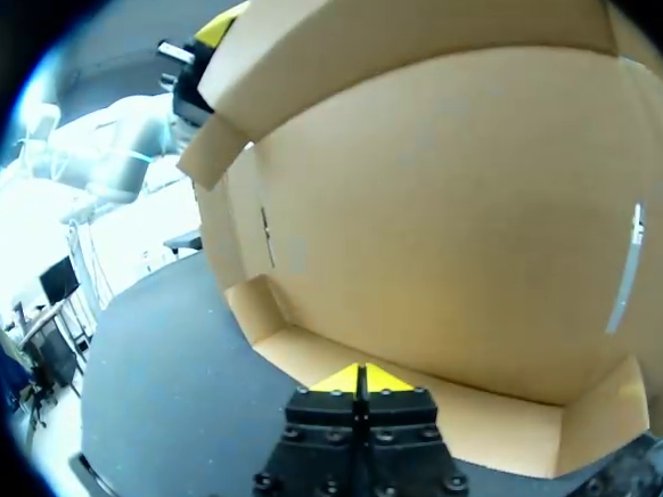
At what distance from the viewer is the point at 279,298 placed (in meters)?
0.188

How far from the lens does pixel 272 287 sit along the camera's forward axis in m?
0.191

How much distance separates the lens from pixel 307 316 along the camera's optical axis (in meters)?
0.168

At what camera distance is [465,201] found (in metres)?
0.078

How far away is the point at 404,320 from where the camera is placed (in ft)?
0.359

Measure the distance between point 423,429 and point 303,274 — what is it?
120mm

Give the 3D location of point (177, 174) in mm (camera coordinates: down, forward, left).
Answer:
(-695, 1766, 1408)

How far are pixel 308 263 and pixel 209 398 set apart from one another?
10.8 centimetres

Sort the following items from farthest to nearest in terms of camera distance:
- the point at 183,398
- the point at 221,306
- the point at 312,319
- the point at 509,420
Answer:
1. the point at 221,306
2. the point at 312,319
3. the point at 183,398
4. the point at 509,420

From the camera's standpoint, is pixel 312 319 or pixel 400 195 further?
pixel 312 319

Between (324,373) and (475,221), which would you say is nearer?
(475,221)

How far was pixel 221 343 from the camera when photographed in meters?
0.166

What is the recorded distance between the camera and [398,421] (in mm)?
60

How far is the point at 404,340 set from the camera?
0.366 feet

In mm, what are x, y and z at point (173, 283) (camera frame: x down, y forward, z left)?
(54, 368, 293)

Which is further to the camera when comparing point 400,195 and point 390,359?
point 390,359

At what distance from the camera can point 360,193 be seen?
4.45 inches

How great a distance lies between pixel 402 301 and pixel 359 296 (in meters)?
0.027

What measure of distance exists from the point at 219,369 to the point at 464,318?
15.2 cm

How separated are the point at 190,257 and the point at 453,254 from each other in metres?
0.662

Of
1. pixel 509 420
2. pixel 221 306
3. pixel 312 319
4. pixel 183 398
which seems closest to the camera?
pixel 509 420

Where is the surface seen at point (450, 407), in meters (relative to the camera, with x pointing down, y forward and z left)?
(0.071, 0.080, -0.052)
